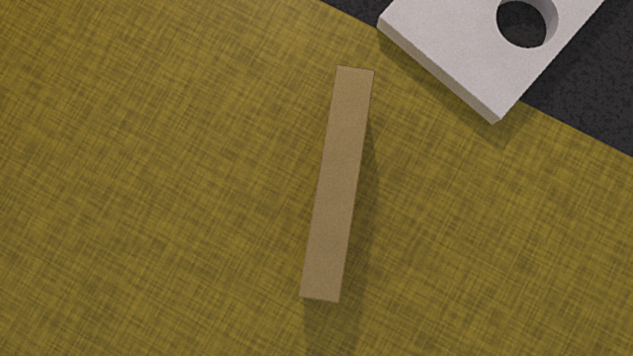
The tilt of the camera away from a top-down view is 6 degrees.
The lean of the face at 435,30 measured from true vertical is 90 degrees.
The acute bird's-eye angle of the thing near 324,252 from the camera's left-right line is 81 degrees.
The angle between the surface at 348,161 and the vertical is 90 degrees.
